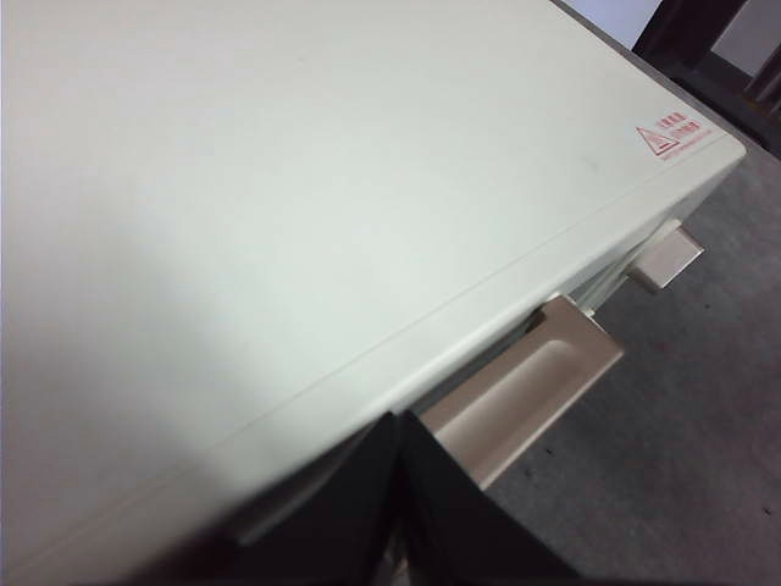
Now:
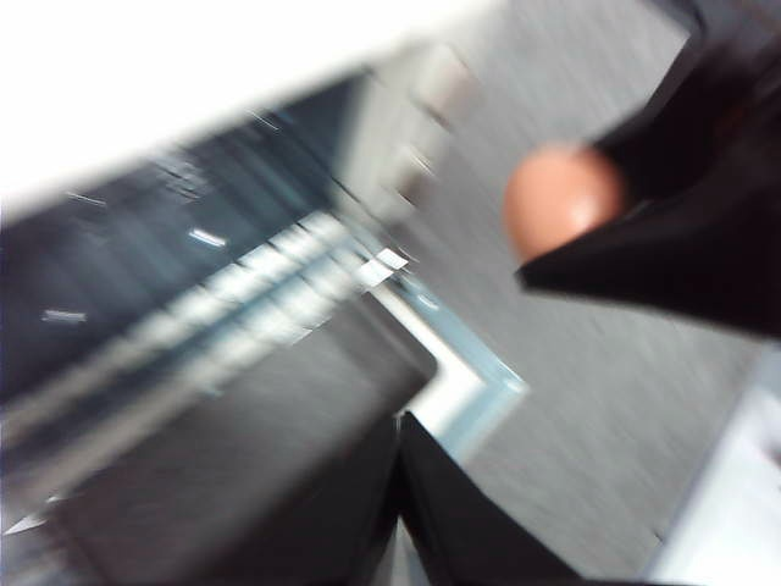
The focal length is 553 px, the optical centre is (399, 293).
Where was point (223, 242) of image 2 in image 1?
hidden
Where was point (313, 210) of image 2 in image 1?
hidden
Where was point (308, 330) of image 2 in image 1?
hidden
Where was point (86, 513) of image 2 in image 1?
out of view
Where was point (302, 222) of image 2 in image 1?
hidden
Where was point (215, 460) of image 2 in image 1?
out of view
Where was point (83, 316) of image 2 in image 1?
hidden
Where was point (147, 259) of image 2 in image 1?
hidden
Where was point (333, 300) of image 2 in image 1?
hidden
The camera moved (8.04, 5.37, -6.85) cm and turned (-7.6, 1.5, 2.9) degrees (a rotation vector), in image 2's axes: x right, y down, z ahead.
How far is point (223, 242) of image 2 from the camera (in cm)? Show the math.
Match in image 1: hidden, so can't triangulate
Depth by eye ≈ 40.1 cm
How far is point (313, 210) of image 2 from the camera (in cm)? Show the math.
Match in image 1: hidden, so can't triangulate
Depth by eye ≈ 43.5 cm
